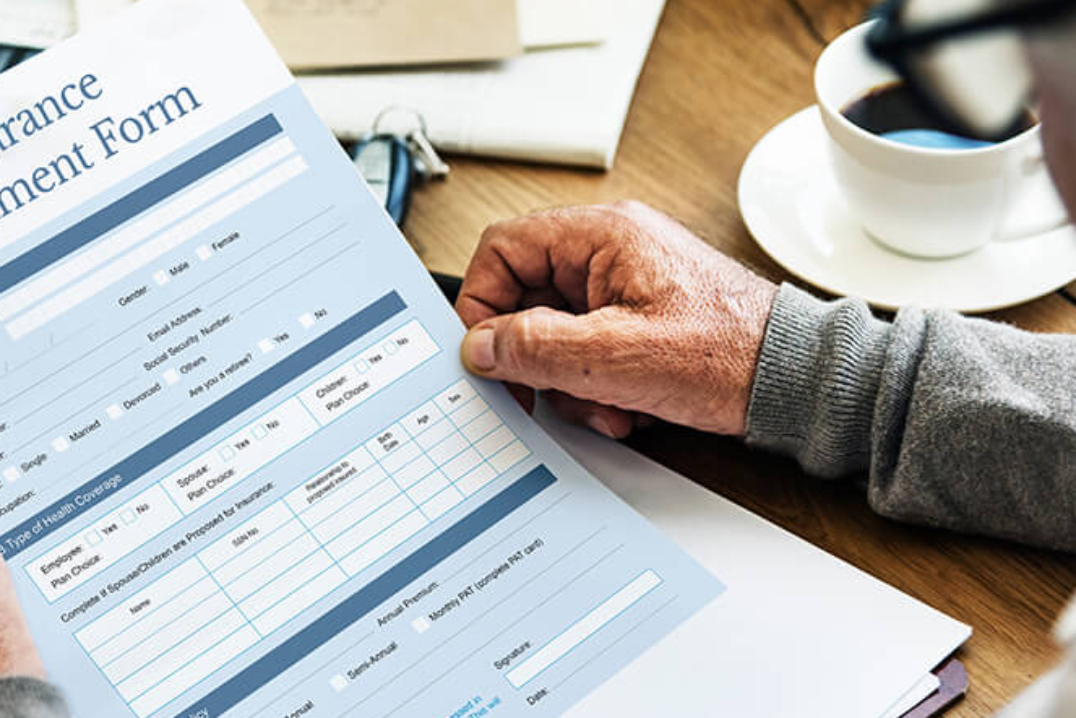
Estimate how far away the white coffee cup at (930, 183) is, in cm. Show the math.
Endpoints: (863, 25), (941, 258)
Actual span ≈ 14.7 cm
Span in pixels = √((941 - 863)² + (258 - 25)²) = 246 px
Focal length ≈ 1520 px
Distance from the camera = focal length × actual span / span in pixels = 1520 × 14.7 / 246 = 90.8 cm
